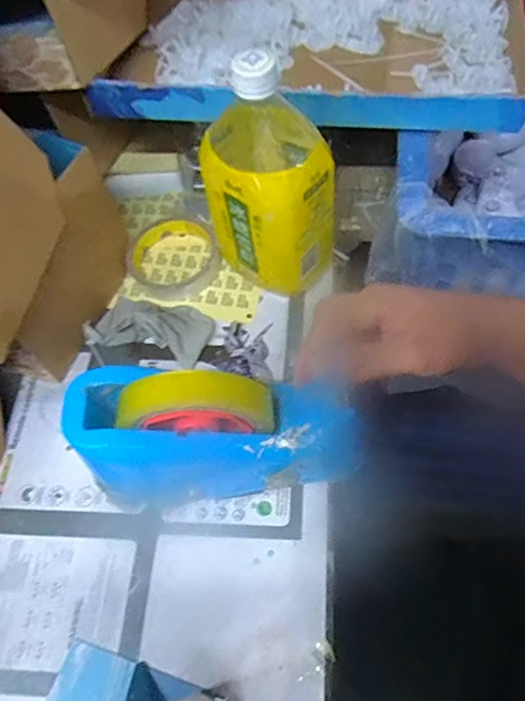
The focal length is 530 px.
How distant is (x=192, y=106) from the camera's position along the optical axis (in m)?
0.452

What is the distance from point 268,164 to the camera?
47.2 cm

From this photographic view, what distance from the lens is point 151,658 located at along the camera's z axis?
1.179 ft

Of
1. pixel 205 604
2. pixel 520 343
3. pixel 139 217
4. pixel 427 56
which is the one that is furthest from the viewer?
pixel 139 217

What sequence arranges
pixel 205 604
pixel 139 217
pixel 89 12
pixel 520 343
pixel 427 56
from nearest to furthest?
pixel 520 343, pixel 205 604, pixel 89 12, pixel 427 56, pixel 139 217

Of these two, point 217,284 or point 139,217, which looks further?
point 139,217

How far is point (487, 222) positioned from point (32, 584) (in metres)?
0.434

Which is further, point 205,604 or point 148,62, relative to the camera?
point 148,62

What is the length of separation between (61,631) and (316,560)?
18.9 centimetres

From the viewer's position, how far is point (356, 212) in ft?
1.789

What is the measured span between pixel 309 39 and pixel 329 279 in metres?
0.225

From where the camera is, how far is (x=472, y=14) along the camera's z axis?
19.79 inches

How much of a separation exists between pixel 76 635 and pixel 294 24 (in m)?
0.556

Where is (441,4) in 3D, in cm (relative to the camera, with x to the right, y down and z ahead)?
(17.2, -33.1, 51.2)

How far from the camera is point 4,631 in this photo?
379 mm

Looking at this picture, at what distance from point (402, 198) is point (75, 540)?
367 millimetres

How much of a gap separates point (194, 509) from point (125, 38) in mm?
417

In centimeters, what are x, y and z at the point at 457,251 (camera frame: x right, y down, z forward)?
(15.5, -7.8, 41.4)

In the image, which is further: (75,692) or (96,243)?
(96,243)

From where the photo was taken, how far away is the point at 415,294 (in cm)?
33.1

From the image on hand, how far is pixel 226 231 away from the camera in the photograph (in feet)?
1.494

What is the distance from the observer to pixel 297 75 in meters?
0.488

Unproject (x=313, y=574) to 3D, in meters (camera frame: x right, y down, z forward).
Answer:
(0.038, 0.164, 0.376)
